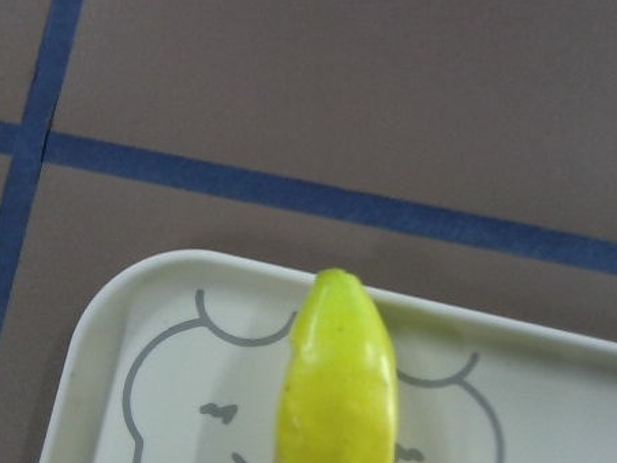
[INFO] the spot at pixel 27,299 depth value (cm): 19.2
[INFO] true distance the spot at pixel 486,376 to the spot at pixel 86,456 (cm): 11.9
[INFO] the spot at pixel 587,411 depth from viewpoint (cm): 18.8
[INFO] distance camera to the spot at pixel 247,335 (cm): 18.9
